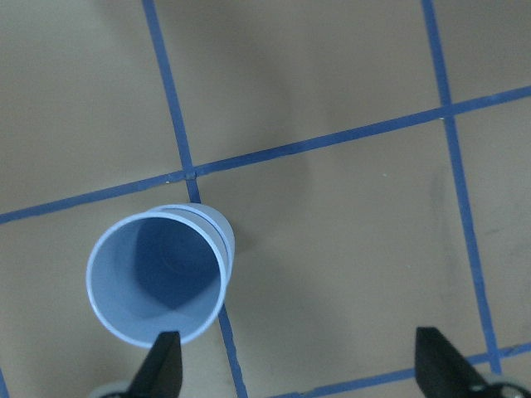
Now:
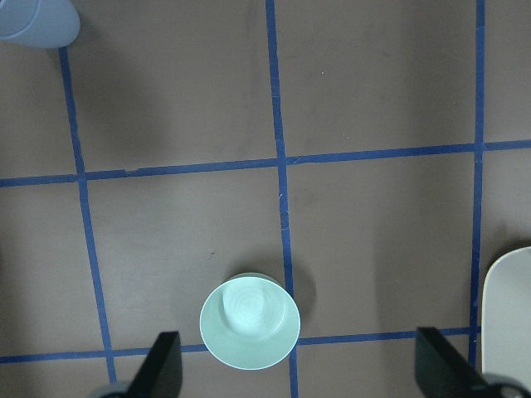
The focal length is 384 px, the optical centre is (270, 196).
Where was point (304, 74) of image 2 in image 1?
[512, 249]
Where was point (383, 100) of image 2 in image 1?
out of view
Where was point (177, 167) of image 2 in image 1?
[364, 383]
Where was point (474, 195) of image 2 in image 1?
out of view
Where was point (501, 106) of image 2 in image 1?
out of view
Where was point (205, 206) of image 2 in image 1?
out of view
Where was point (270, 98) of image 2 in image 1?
[473, 283]
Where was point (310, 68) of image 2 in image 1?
[519, 241]
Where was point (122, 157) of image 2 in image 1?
[295, 380]
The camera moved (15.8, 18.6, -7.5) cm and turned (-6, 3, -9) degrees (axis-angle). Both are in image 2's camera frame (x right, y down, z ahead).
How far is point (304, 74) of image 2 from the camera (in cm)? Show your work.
Same point in image 1: (512, 249)
Lens distortion: small
Without the rotation = (512, 249) rotated by (6, -3, 9) degrees = (474, 242)
Shift in x = 474 - 304 = 170 px
Pixels from centre = 474 - 270 = 204 px
Depth = (focal length * move right - pixels from centre * move ahead) / shift = (384 * 15.8 - 204 * (-7.5)) / 170 = (6067.2 - (-1530)) / 170 = 7597.2 / 170 = 44.7 cm
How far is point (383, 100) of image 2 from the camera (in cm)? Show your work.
Same point in image 1: out of view, so can't triangulate
Estimated depth ~ 45.0 cm
